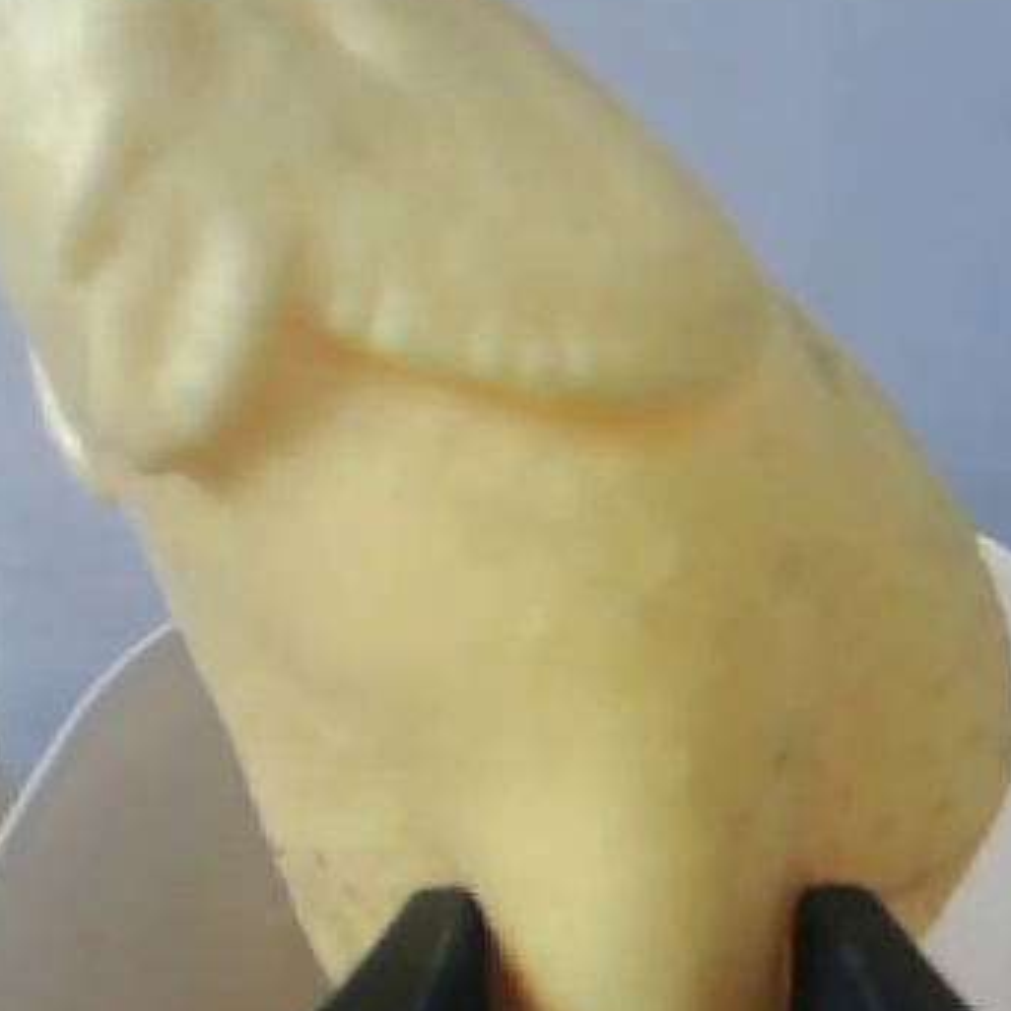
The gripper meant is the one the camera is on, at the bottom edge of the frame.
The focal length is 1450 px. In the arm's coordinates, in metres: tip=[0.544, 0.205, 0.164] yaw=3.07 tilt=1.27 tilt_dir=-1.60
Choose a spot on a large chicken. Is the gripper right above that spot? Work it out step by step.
Large chicken: at (580, 598)
Spot straight below the gripper: (633, 991)
Gap right in the image ≈ 0.001 m
Gap up in the image ≈ 0.002 m
Image right, in the arm's axes = (cos(yaw), sin(yaw)) = (cos(3.07), sin(3.07)) = (-0.997, 0.072)
Image up, in the arm's axes = (-sin(yaw), cos(yaw)) = (-0.072, -0.997)
Move = gap right * image right + gap up * image up = 0.001 * (-0.997, 0.072) + 0.002 * (-0.072, -0.997) = (-0.001, -0.002) m
Target = tip + move = (0.544, 0.205) + (-0.001, -0.002) = (0.543, 0.203) m
Length of the move = sqrt((-0.001)^2 + (-0.002)^2) = 0.002 m
Lined up (within 0.02 m)? 0.002 < 0.02, so yes
